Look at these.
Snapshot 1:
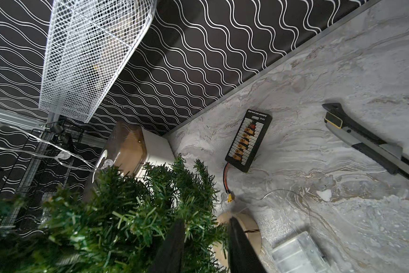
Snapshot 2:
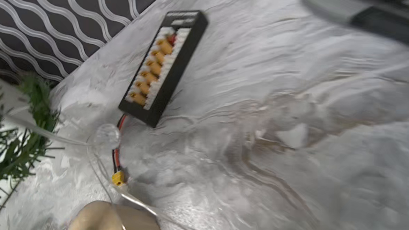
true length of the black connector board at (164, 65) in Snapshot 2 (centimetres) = 14
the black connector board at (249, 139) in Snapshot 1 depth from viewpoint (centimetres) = 40
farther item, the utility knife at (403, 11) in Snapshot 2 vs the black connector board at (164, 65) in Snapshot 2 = black connector board
